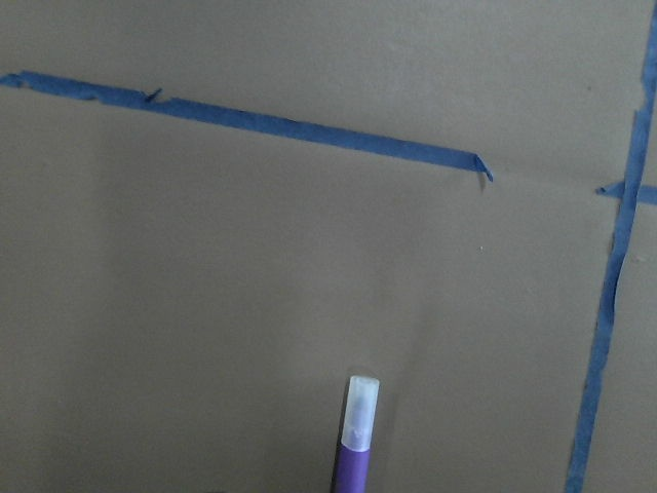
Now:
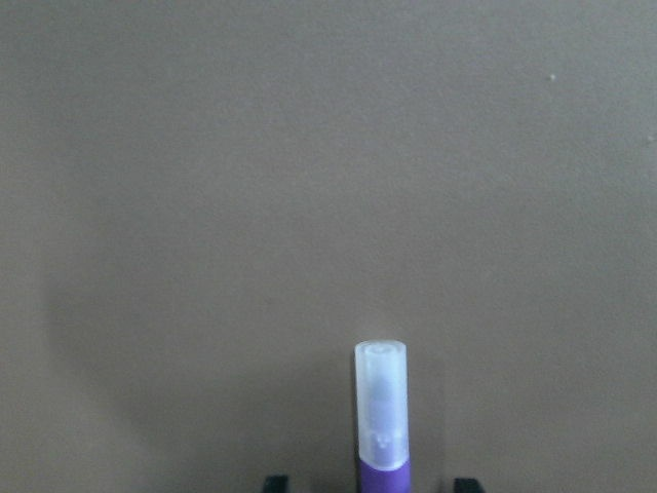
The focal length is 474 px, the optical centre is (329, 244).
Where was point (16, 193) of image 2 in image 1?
[173, 254]
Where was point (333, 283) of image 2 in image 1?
[344, 338]
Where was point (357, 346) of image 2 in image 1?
[352, 377]
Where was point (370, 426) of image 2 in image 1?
[351, 424]
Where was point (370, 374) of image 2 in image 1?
[357, 394]
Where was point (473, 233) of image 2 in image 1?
[427, 323]
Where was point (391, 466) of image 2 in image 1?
[360, 449]
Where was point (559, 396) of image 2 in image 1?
[461, 426]
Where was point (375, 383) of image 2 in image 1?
[359, 399]
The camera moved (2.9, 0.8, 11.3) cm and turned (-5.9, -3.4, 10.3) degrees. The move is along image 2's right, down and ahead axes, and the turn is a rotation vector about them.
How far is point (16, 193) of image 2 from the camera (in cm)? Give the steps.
In image 1: (173, 254)
Lens distortion: small
Without the rotation = (173, 254) rotated by (5.9, 3.4, -10.3) degrees = (203, 230)
Shift in x = 203 - 16 = 187 px
Pixels from centre = 203 - 329 = -126 px
Depth = (focal length × move right - pixels from centre × move ahead) / shift = (474 × 2.9 - (-126) × 11.3) / 187 = (1374.6 - (-1423.8)) / 187 = 2798.4 / 187 = 15.0 cm
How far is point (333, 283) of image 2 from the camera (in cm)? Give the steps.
In image 1: (344, 338)
Lens distortion: small
Without the rotation = (344, 338) rotated by (5.9, 3.4, -10.3) degrees = (384, 282)
Shift in x = 384 - 333 = 51 px
Pixels from centre = 384 - 329 = 55 px
Depth = (focal length × move right - pixels from centre × move ahead) / shift = (474 × 2.9 - 55 × 11.3) / 51 = (1374.6 - 621.5) / 51 = 753.1 / 51 = 14.8 cm
